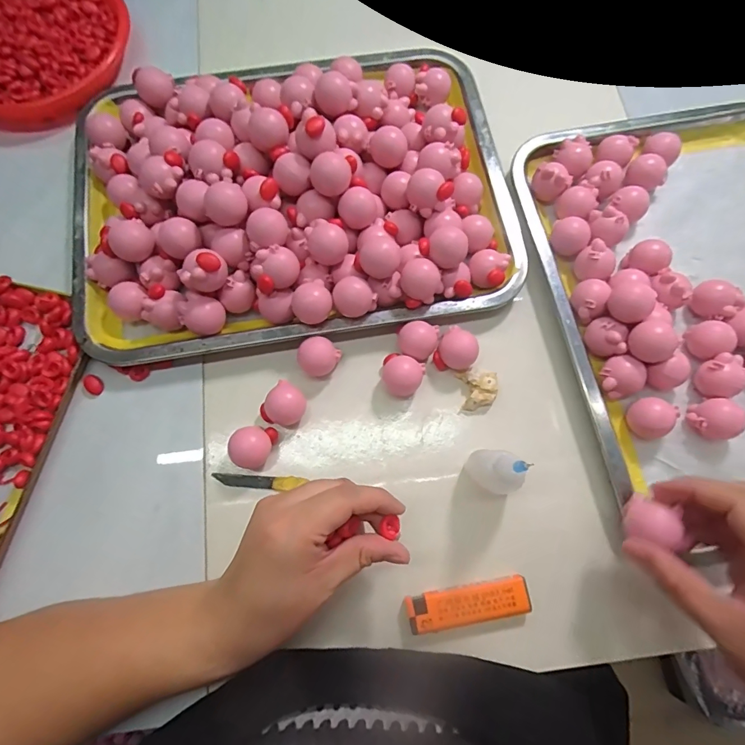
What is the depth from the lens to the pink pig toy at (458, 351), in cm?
32.6
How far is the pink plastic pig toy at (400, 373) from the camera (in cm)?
32.1
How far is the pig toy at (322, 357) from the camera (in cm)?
32.3
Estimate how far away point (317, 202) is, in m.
0.310
